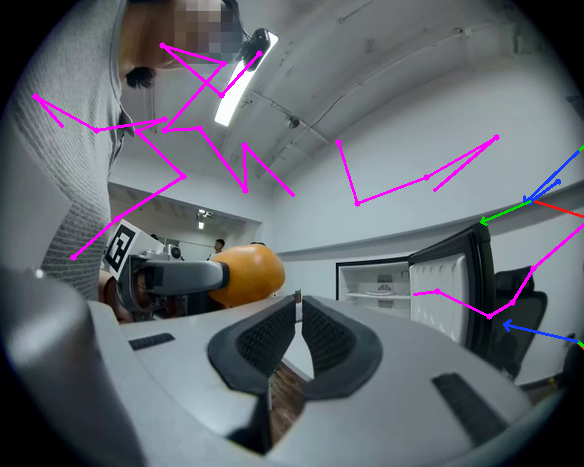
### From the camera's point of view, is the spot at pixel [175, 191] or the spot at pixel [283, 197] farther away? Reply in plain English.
The spot at pixel [283, 197] is further away.

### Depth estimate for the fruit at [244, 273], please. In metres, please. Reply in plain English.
The camera is 0.11 m from the fruit at [244, 273].

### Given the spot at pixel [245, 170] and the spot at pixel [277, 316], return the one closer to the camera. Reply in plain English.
Going with the spot at pixel [277, 316].

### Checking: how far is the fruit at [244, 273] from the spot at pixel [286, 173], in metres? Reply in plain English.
About 3.15 m, straight-line.

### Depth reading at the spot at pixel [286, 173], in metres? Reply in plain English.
Approximately 2.98 m.

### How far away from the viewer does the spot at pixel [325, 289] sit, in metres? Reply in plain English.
Approximately 1.69 m.

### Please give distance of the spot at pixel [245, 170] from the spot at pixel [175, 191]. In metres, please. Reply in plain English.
Just about 1.52 m.

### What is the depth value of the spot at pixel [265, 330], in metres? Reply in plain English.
I'd say 0.07 m.

